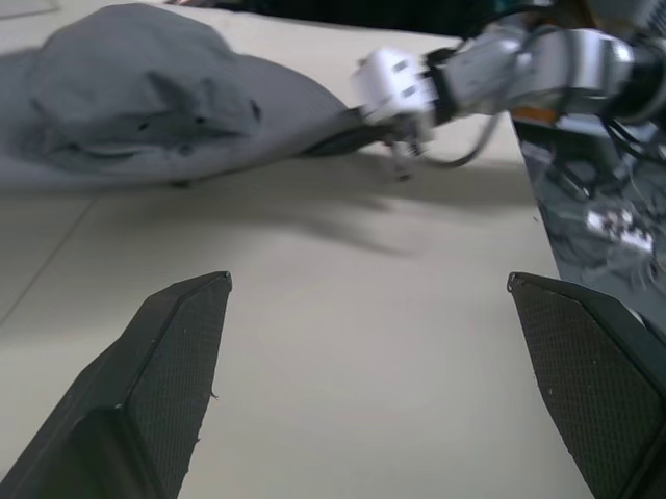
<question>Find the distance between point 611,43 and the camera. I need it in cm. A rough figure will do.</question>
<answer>~30 centimetres</answer>
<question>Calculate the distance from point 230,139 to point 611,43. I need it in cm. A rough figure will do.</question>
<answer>~30 centimetres</answer>
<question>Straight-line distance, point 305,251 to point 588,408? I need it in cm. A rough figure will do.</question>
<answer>~27 centimetres</answer>
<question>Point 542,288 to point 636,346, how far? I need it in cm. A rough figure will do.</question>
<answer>~3 centimetres</answer>
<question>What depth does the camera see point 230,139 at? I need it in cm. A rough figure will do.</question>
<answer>~33 centimetres</answer>
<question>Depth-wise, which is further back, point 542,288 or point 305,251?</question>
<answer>point 305,251</answer>
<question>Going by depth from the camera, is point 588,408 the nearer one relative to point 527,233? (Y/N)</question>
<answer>Y</answer>
